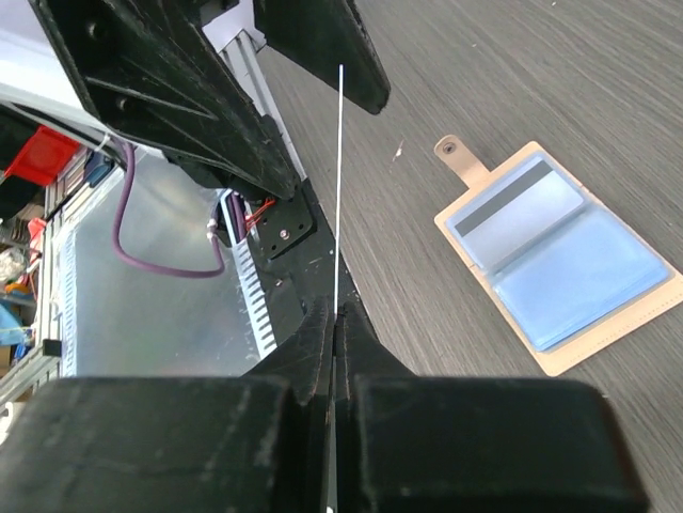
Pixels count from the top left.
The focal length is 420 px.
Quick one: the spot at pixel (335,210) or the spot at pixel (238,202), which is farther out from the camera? The spot at pixel (238,202).
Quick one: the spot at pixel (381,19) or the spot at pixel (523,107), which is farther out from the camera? The spot at pixel (381,19).
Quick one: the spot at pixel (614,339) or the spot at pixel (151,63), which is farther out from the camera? The spot at pixel (614,339).
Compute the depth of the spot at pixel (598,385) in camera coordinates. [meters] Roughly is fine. About 0.27 metres.
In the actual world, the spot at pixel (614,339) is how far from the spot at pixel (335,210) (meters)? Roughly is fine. About 0.27 metres.
